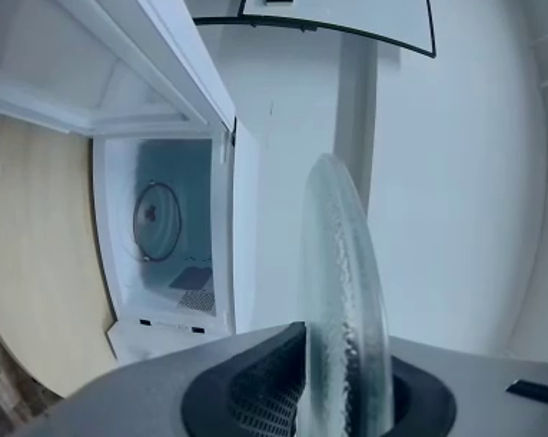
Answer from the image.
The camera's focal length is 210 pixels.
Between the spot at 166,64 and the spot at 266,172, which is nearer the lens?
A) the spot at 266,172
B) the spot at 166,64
B
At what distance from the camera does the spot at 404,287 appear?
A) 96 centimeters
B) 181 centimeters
A
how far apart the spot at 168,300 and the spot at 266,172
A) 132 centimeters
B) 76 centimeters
B
